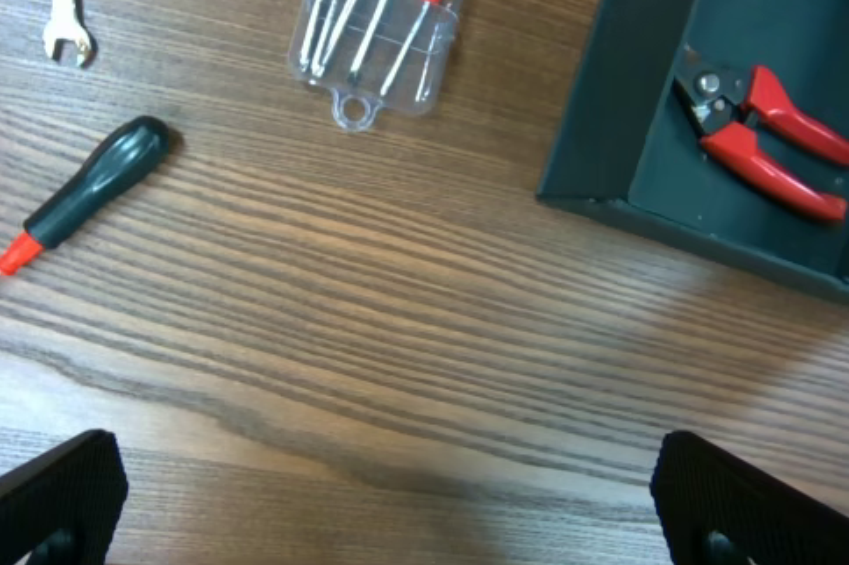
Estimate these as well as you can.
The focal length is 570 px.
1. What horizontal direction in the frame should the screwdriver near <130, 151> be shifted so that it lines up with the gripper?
right
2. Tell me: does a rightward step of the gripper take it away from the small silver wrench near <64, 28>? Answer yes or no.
yes
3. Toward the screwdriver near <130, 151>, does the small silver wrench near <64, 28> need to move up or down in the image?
down
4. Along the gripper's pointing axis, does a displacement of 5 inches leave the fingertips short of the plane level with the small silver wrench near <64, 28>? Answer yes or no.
yes
